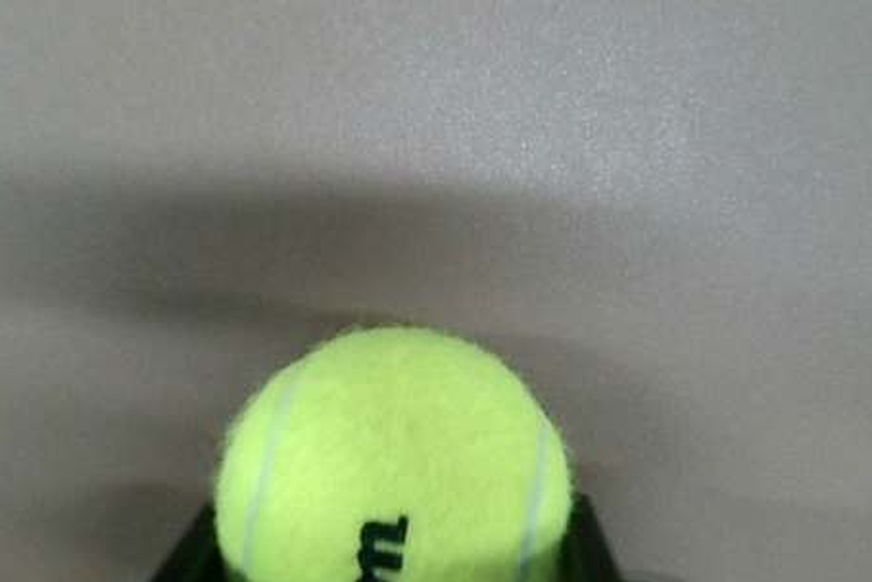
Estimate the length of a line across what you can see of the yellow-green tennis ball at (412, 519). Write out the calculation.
Actual span ≈ 6.2 cm
Opposite edges: (215, 484), (557, 546)
Span in the image = √((557 − 215)² + (546 − 484)²) = 348 px
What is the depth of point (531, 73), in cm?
15.4
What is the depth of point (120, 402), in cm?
16.0
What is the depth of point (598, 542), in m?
0.14
